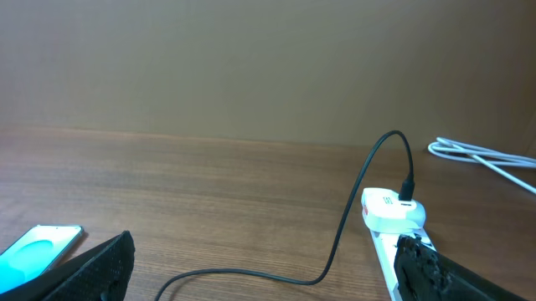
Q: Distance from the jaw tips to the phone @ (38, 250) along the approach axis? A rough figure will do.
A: 165 millimeters
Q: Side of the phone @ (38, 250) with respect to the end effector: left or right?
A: left
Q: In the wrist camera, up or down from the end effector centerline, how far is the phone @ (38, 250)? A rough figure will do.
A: 168 millimeters down
